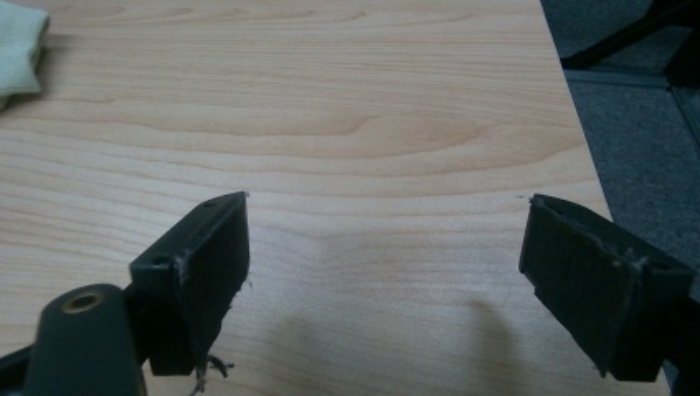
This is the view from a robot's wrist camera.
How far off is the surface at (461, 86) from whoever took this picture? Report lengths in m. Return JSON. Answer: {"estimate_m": 0.179}
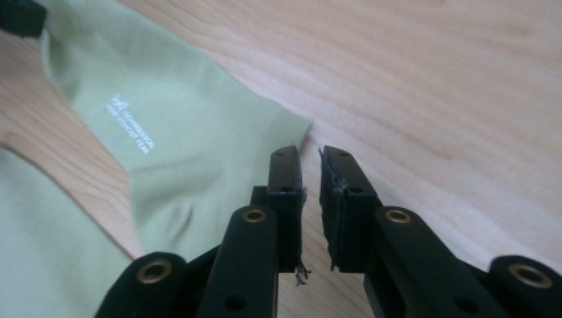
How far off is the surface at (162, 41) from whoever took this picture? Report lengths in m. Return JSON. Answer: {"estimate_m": 0.182}
